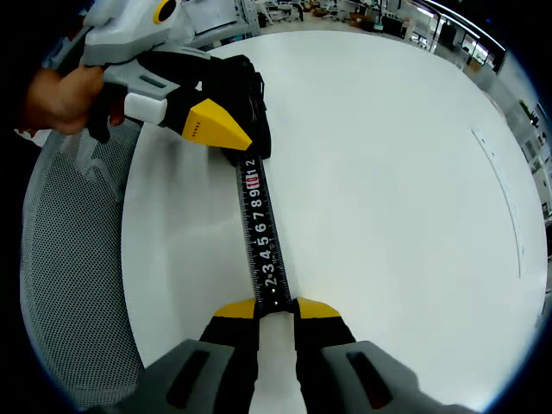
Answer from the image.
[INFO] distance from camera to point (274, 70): 22 centimetres.
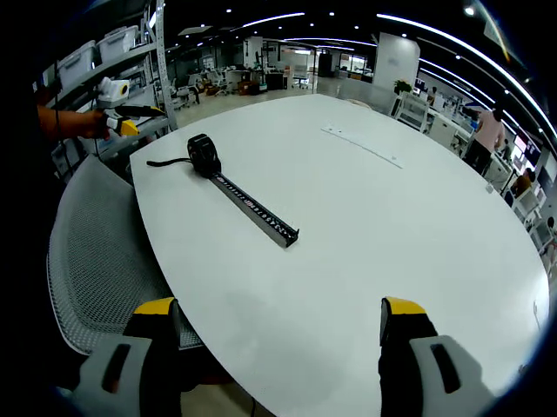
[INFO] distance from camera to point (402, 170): 42 centimetres.
